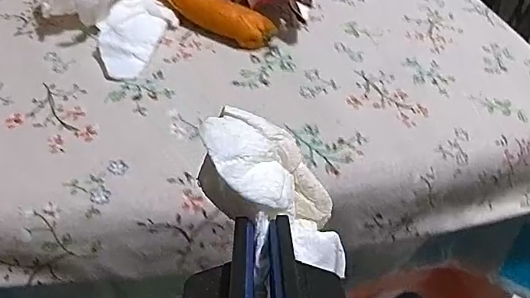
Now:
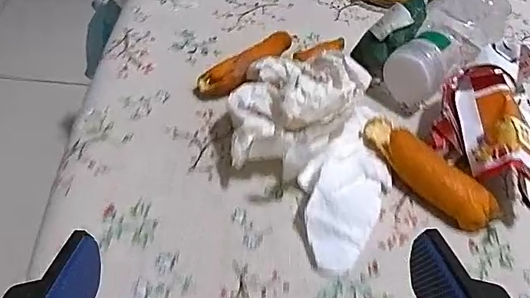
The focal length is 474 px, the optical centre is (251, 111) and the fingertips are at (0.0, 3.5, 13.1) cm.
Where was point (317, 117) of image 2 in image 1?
out of view
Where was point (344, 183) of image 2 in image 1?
[129, 17]
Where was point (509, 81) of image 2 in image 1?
out of view
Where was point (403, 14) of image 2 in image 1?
out of view
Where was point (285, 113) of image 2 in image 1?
out of view
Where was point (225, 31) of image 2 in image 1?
out of view
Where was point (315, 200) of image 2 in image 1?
[105, 31]
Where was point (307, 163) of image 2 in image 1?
[98, 9]
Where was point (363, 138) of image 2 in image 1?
out of view
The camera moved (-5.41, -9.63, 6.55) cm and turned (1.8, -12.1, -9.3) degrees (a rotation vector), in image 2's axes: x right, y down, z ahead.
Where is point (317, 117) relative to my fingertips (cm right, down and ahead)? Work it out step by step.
In image 1: out of view, so can't triangulate
Depth by eye ≈ 25.9 cm
Right of the camera = (x − centre x) × depth ÷ focal length = (317 − 251) × 25.9 ÷ 474 = 3.6 cm
Down from the camera = (y − centre y) × depth ÷ focal length = (117 − 111) × 25.9 ÷ 474 = 0.3 cm
Offset = (right, down, depth) − fingertips = (3.6, 0.3, 25.9) − (0.0, 3.5, 13.1) = (3.6, -3.2, 12.8) cm
Between the fingers? no
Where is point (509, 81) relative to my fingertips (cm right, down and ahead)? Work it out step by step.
In image 1: out of view, so can't triangulate
Depth by eye ≈ 28.1 cm
Right of the camera ≈ 17.1 cm
Down from the camera ≈ -2.0 cm
Offset = (right, down, depth) − fingertips = (17.1, -2.0, 28.1) − (0.0, 3.5, 13.1) = (17.1, -5.5, 15.0) cm
Between the fingers? no
